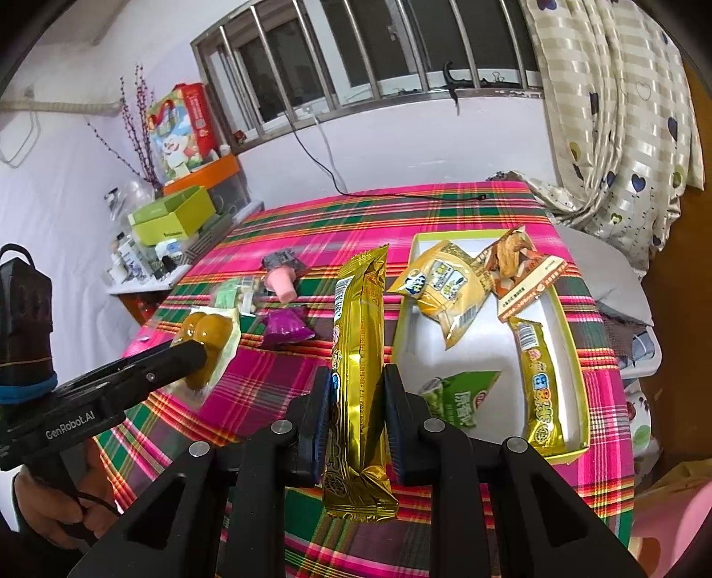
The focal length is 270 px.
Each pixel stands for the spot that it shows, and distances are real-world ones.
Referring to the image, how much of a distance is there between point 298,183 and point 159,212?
47.2 centimetres

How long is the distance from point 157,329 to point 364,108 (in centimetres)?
76.4

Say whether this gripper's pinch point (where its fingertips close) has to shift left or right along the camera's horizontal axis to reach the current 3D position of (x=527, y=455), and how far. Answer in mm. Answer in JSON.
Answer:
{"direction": "right", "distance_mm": 49}

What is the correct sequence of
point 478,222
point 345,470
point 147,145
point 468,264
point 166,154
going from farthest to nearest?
1. point 147,145
2. point 166,154
3. point 478,222
4. point 468,264
5. point 345,470

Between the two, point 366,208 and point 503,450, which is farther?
point 366,208

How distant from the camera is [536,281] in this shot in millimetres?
222

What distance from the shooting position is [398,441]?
0.076 meters

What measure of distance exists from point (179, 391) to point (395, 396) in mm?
137

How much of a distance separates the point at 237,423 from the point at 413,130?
77.9 centimetres

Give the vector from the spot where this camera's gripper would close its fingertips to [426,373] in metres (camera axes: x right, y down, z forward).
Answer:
(0.062, 0.027, 0.102)

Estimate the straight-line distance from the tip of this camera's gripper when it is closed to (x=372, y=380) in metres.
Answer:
0.023

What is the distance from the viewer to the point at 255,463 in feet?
0.200

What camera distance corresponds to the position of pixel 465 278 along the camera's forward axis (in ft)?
0.781

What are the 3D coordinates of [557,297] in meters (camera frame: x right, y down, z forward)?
(0.190, -0.004, 0.206)

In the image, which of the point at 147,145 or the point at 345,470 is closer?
the point at 345,470

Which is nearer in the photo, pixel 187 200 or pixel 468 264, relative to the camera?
pixel 468 264

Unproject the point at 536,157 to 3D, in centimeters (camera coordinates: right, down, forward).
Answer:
(50.7, -40.5, 56.2)

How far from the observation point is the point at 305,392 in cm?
25.6

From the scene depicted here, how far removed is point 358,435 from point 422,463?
0.103ft

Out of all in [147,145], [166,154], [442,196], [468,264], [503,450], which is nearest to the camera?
[503,450]

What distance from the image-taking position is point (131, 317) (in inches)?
39.94

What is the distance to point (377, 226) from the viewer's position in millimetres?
475

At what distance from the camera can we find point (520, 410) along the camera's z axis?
6.96 inches

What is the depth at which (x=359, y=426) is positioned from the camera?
0.095 meters

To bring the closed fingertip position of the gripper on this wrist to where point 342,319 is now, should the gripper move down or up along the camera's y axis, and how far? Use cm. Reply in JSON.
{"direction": "up", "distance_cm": 2.9}

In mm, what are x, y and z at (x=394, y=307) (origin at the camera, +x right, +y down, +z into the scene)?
(44, 6, 311)

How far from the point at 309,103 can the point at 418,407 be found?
91.4 cm
